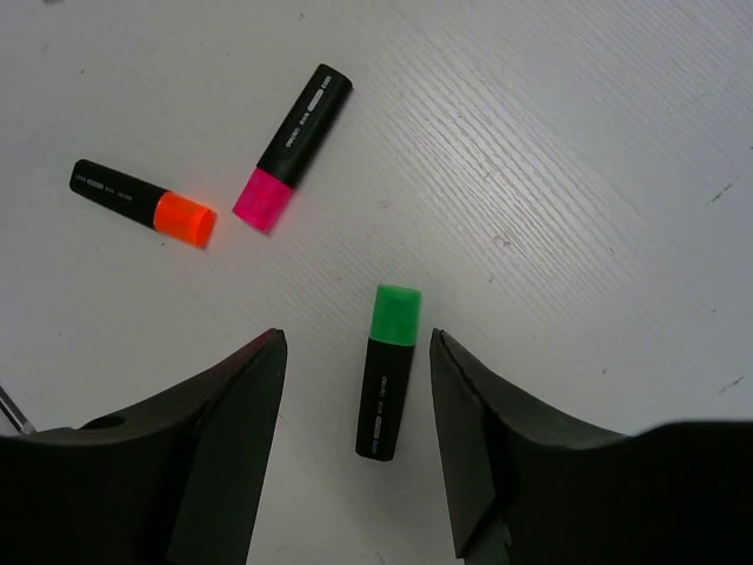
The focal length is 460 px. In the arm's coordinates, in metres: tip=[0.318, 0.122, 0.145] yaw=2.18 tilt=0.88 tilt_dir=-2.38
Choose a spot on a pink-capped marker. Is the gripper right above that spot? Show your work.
Pink-capped marker: pixel (291, 152)
Spot straight below the gripper: (403, 314)
Error right in the image ~ -0.068 m
Error up in the image ~ 0.096 m
Image right, in the arm's axes = (cos(yaw), sin(yaw)) = (cos(2.18), sin(2.18)) = (-0.572, 0.820)
Image up, in the arm's axes = (-sin(yaw), cos(yaw)) = (-0.820, -0.572)
Move = error right * image right + error up * image up = -0.068 * (-0.572, 0.820) + 0.096 * (-0.820, -0.572) = (-0.040, -0.111) m
Target = tip + move = (0.318, 0.122) + (-0.040, -0.111) = (0.278, 0.011) m
Distance to move = sqrt((-0.040)**2 + (-0.111)**2) = 0.118 m
Lined up (within 0.02 m)? 0.118 >= 0.02, so no
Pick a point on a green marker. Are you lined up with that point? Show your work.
Green marker: pixel (395, 305)
Spot straight below the gripper: (403, 314)
Error right in the image ~ -0.005 m
Error up in the image ~ 0.006 m
Image right, in the arm's axes = (cos(yaw), sin(yaw)) = (cos(2.18), sin(2.18)) = (-0.572, 0.820)
Image up, in the arm's axes = (-sin(yaw), cos(yaw)) = (-0.820, -0.572)
Move = error right * image right + error up * image up = -0.005 * (-0.572, 0.820) + 0.006 * (-0.820, -0.572) = (-0.002, -0.008) m
Target = tip + move = (0.318, 0.122) + (-0.002, -0.008) = (0.316, 0.114) m
Distance to move = sqrt((-0.002)**2 + (-0.008)**2) = 0.008 m
Lined up (within 0.02 m)? 0.008 < 0.02, so yes
